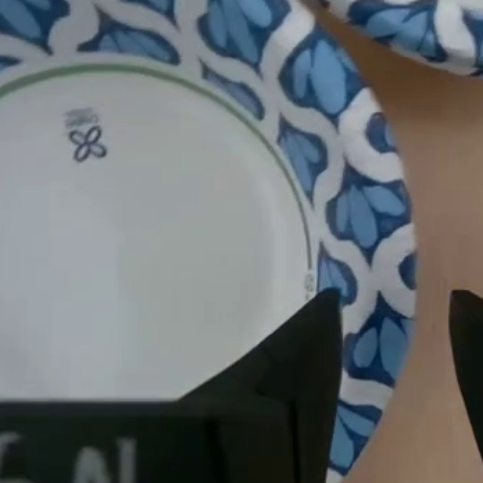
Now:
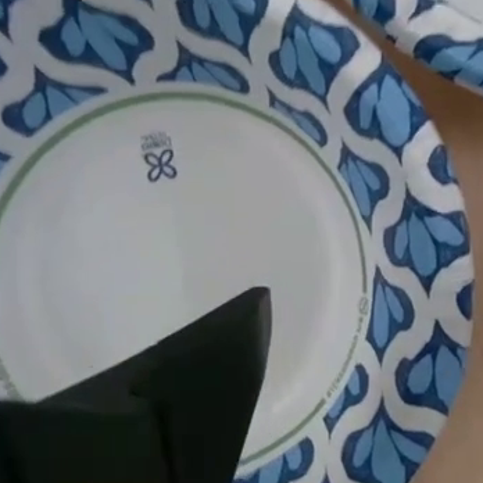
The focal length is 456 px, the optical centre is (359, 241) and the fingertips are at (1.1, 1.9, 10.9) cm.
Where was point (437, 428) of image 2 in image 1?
[384, 400]
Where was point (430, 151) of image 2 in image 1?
[368, 119]
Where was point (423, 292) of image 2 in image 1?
[365, 264]
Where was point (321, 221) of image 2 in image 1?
[262, 199]
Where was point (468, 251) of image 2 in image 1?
[409, 221]
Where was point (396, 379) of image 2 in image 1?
[342, 354]
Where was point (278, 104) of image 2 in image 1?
[211, 76]
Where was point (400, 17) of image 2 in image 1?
out of view
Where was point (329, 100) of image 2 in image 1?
[263, 68]
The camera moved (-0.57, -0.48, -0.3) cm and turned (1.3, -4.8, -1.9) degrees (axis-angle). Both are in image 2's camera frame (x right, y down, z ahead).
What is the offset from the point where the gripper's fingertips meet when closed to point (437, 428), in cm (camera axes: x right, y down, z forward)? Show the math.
Same point in image 1: (384, 400)
Lens distortion: small
With the camera's turn undone = (384, 400) rotated by (-1.3, 4.8, 1.9) degrees = (417, 414)
Shift in x = 417 − 437 = -20 px
Pixels from centre = 417 − 359 = 58 px
Depth = (focal length × move right − pixels from centre × move ahead) / shift = (456 × (-0.57) − 58 × (-0.3)) / (-20) = (-259.92 − (-17.4)) / (-20) = -242.52 / (-20) = 12.1 cm
Right of the camera = (x − centre x) × depth / focal length = (437 − 359) × 12.1 / 456 = 2.1 cm
Down from the camera = (y − centre y) × depth / focal length = (428 − 241) × 12.1 / 456 = 5.0 cm
Offset = (right, down, depth) − fingertips = (2.1, 5.0, 12.1) − (1.1, 1.9, 10.9) = (1.0, 3.1, 1.2) cm
Would the fingertips close on that exact spot? no
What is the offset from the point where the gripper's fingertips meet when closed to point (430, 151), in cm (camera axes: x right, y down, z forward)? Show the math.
Same point in image 1: (368, 119)
Lens distortion: small
With the camera's turn undone = (368, 119) rotated by (-1.3, 4.8, 1.9) degrees = (410, 130)
Shift in y = 130 − 151 = -21 px
Pixels from centre = 130 − 241 = -111 px
Depth = (focal length × move down − pixels from centre × move ahead) / shift = (456 × (-0.48) − (-111) × (-0.3)) / (-21) = (-218.88 − 33.3) / (-21) = -252.18 / (-21) = 12.0 cm
Right of the camera = (x − centre x) × depth / focal length = (430 − 359) × 12.0 / 456 = 1.9 cm
Down from the camera = (y − centre y) × depth / focal length = (151 − 241) × 12.0 / 456 = -2.4 cm
Offset = (right, down, depth) − fingertips = (1.9, -2.4, 12.0) − (1.1, 1.9, 10.9) = (0.8, -4.3, 1.1) cm
Would the fingertips close on that exact spot? no
